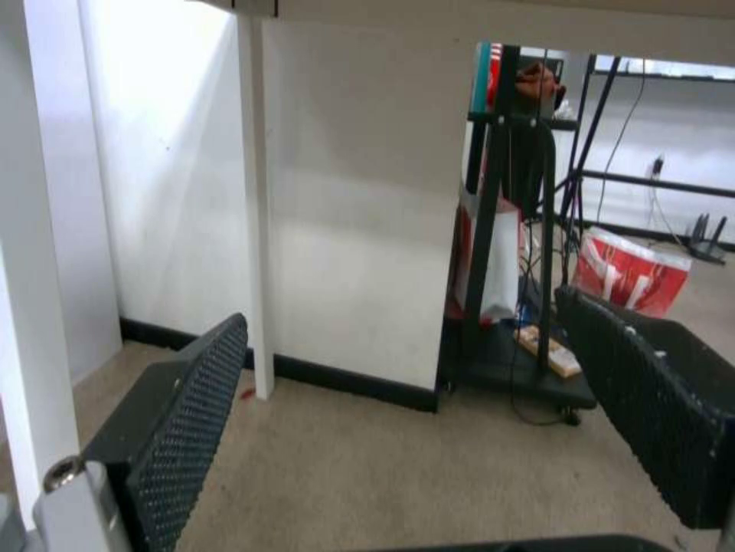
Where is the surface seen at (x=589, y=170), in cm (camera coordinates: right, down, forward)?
(145.4, -55.7, 242.1)

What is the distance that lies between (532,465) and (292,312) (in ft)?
2.10

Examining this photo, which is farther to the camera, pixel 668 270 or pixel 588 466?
pixel 668 270

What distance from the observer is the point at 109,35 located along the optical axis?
856mm

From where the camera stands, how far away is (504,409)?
39.80 inches

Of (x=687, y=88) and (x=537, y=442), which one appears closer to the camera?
(x=537, y=442)

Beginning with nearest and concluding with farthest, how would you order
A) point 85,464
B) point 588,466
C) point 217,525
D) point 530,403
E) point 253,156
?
1. point 85,464
2. point 217,525
3. point 253,156
4. point 588,466
5. point 530,403

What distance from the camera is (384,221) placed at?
2.822 ft

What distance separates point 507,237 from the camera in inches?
41.84

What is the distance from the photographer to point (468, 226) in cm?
104.8

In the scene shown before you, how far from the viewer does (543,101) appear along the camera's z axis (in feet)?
2.89

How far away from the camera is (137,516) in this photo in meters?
0.07

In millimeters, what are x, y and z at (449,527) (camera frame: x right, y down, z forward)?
(158, 350, 715)

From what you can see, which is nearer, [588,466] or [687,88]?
[588,466]

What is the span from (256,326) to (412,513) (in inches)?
18.36

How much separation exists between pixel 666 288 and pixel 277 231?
1165 mm

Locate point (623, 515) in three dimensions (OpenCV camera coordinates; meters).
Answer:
(0.537, 0.362, 0.774)

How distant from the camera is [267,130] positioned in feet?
2.79

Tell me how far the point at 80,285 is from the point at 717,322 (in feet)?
7.79

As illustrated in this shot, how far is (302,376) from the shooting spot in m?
1.01

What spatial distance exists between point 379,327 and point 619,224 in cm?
254.6

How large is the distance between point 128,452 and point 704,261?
10.485ft

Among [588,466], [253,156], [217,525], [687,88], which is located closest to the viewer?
[217,525]
